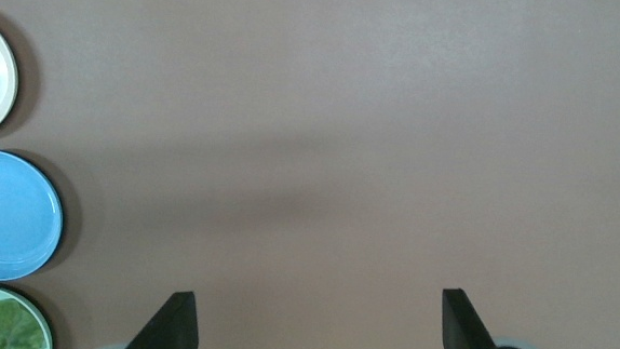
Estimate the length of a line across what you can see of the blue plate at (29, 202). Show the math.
True size ≈ 16.4 cm
Edge pixels: (31, 164), (31, 272)
Size in pixels = 272 - 164 = 108 px
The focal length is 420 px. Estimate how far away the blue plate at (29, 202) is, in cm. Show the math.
Depth = focal length * true size / size in pixels = 420 * 16.4 / 108 = 63.8 cm
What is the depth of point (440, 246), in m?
0.630
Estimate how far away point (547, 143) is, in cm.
60.6
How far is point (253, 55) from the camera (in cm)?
59.6
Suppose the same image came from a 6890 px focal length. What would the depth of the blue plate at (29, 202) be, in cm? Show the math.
Depth = focal length * true size / size in pixels = 6890 * 16.4 / 108 = 1046.3 cm
